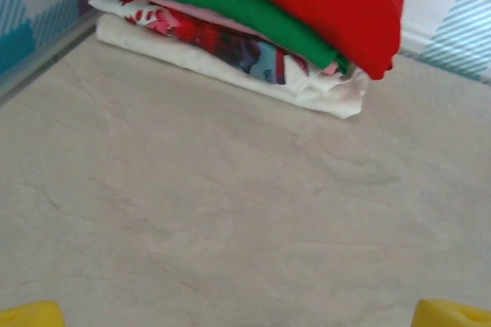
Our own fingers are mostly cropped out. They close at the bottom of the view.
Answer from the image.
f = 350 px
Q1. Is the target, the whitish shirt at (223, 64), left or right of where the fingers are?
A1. The whitish shirt at (223, 64)? left.

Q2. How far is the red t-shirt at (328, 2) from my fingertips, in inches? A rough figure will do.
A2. roughly 11 in

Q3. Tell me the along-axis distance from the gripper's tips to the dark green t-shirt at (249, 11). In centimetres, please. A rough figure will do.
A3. About 27 cm, forward only.

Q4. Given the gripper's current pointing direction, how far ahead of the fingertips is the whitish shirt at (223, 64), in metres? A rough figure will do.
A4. 0.28 m.

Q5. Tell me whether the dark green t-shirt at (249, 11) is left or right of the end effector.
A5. Right.

